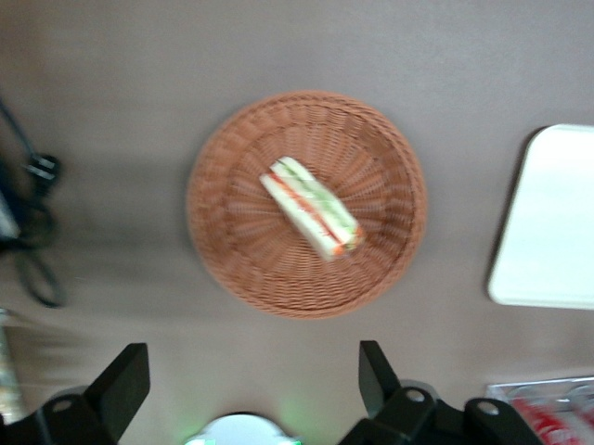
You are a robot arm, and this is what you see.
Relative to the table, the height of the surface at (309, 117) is 23 mm.
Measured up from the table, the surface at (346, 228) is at 107 mm.
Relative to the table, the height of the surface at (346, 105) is 51 mm.
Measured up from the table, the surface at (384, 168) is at 18 mm.
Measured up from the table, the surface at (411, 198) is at 49 mm.
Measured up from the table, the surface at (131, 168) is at 0 mm.
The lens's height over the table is 481 mm.
